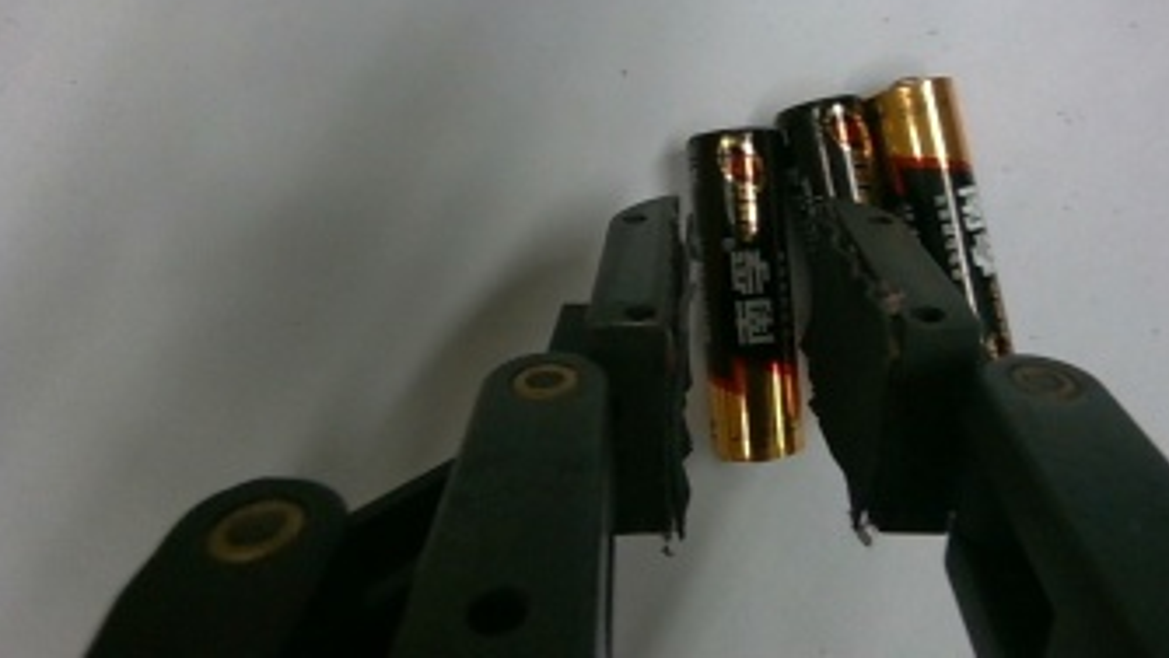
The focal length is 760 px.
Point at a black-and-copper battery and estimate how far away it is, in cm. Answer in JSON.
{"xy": [733, 155], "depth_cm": 11.1}
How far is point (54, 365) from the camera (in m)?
0.118
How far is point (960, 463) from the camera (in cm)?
7.1
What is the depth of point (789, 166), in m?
0.114
